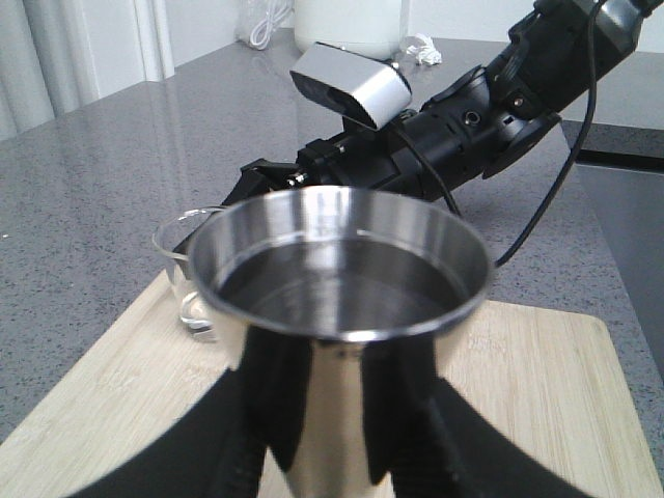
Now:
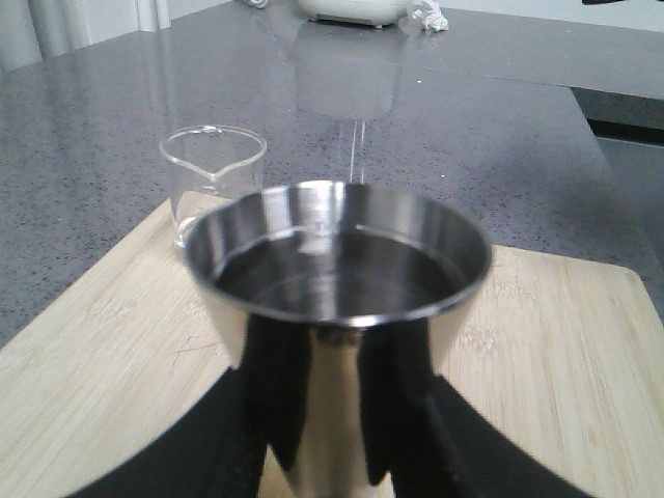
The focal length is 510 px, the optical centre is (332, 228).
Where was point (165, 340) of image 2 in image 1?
[165, 408]
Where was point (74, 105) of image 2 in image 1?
[85, 164]
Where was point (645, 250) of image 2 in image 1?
[619, 293]
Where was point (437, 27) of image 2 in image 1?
[430, 61]
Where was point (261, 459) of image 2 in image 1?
on the gripper
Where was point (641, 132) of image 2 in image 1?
[631, 159]
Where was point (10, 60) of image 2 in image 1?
[24, 119]
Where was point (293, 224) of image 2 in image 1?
moved
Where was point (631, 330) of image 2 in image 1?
[593, 380]
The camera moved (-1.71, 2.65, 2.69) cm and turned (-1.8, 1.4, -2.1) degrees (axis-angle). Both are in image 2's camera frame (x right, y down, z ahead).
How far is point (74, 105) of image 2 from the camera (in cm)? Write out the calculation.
Same point in image 1: (85, 164)
Lens distortion: small
Corrected for the turn = (85, 164) rotated by (1.8, -1.4, 2.1) degrees = (71, 137)
Parallax in y = 137 - 105 = 32 px
Pixels from centre = 137 - 228 = -91 px
Depth = (focal length · move down - pixels from centre · move ahead) / parallax = (510 · 2.65 - (-91) · 2.69) / 32 = (1351.5 - (-244.79)) / 32 = 1596.29 / 32 = 49.9 cm
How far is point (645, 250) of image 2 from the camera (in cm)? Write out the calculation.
Same point in image 1: (619, 293)
Lens distortion: small
Corrected for the turn = (619, 293) rotated by (1.8, -1.4, 2.1) degrees = (600, 286)
Parallax in x = 600 - 645 = -45 px
Pixels from centre = 600 - 332 = 268 px
Depth = (focal length · move right - pixels from centre · move ahead) / parallax = (510 · (-1.71) - 268 · 2.69) / (-45) = (-872.1 - 720.92) / (-45) = -1593.02 / (-45) = 35.4 cm
